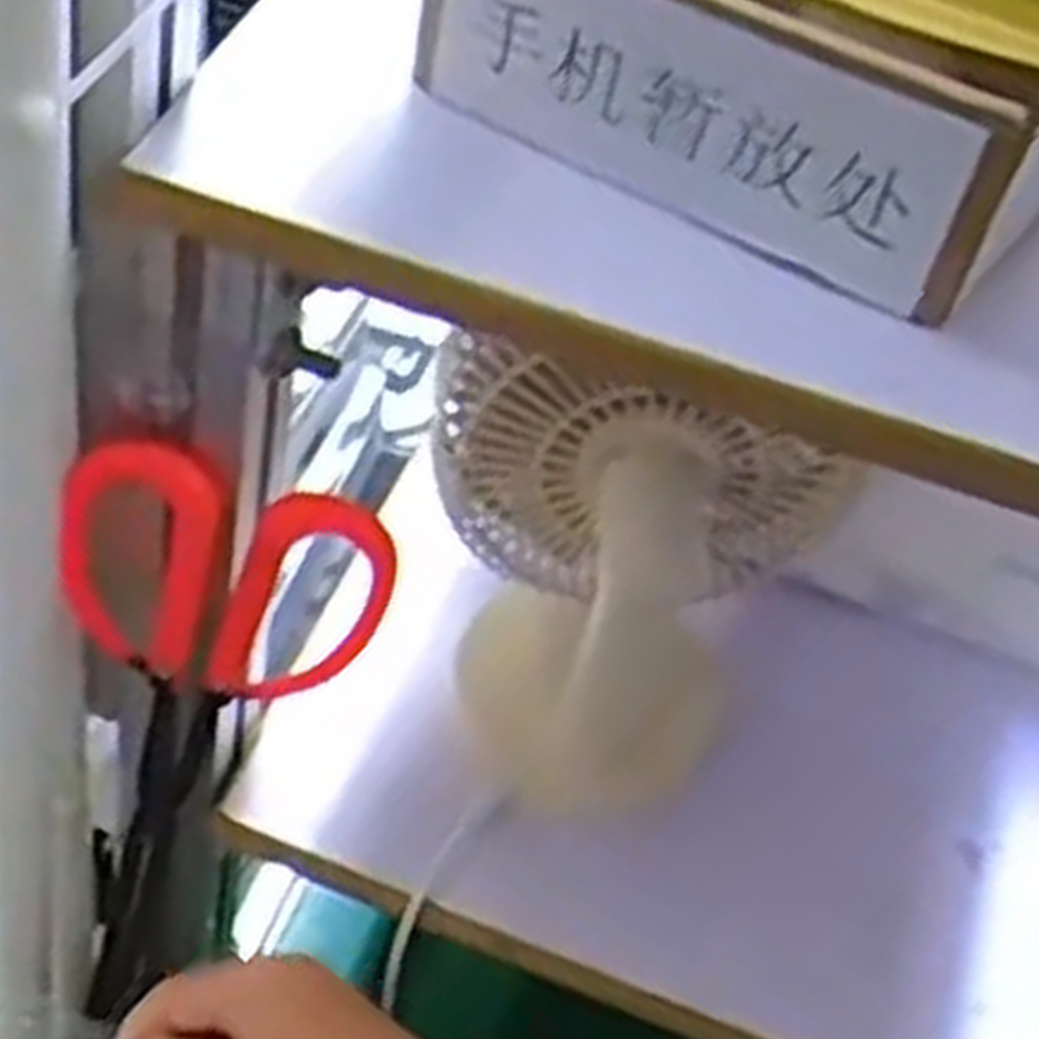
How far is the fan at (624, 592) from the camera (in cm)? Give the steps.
Edges: (558, 361), (561, 815)
True size ~ 16.2 cm
Size in pixels = sqrt((561 - 558)**2 + (815 - 361)**2) = 454 px
Focal length ~ 1770 px
Distance = focal length * true size / size in pixels = 1770 * 16.2 / 454 = 63.2 cm
